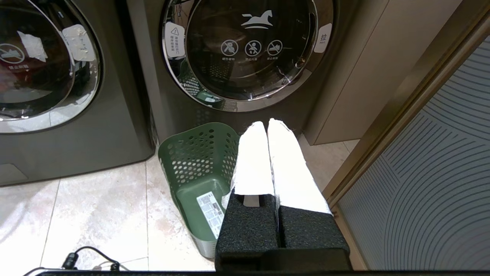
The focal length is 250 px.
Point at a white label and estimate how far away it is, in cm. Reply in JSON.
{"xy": [325, 30], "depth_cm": 75.7}
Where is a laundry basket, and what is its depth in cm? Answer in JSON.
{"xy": [198, 152], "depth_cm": 94.0}
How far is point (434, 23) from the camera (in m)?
0.783
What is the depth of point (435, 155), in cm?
54.0
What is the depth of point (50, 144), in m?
0.848
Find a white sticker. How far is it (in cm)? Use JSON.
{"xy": [174, 30], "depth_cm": 65.1}
